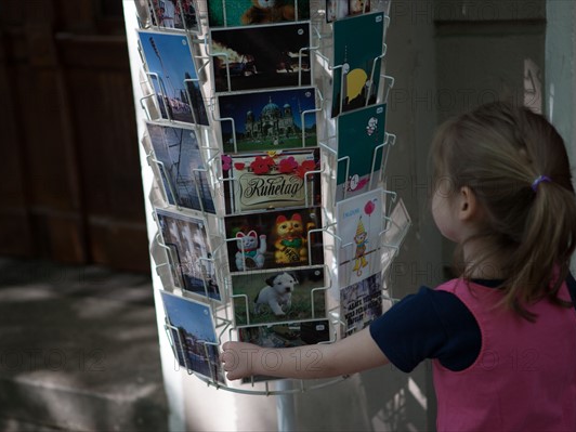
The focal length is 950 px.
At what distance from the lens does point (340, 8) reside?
5.58ft

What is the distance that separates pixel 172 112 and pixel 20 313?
241cm

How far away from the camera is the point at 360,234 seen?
182 centimetres

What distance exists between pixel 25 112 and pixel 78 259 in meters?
0.69

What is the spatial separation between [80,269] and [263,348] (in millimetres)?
2674

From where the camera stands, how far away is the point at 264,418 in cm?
236

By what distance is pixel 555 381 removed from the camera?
1.54 m

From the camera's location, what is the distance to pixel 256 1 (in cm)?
166

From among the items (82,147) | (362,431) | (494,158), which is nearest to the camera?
(494,158)

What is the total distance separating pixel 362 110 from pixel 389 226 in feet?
1.00

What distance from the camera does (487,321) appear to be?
1477mm

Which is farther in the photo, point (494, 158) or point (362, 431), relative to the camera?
point (362, 431)

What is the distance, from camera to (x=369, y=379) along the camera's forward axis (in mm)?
2428

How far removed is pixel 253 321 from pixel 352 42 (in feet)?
1.81

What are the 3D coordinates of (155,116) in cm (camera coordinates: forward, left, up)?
(188, 26, 20)

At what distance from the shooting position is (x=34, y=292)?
4.12 metres

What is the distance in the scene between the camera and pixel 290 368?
65.3 inches

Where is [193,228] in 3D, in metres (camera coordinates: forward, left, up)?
(1.78, 0.18, -0.02)

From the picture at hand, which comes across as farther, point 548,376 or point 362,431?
point 362,431

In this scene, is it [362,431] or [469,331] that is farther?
[362,431]

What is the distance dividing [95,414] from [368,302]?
170 cm

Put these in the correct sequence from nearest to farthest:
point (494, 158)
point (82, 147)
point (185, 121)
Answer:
1. point (494, 158)
2. point (185, 121)
3. point (82, 147)

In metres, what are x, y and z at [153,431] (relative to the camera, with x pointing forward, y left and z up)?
(3.20, 0.46, -0.73)
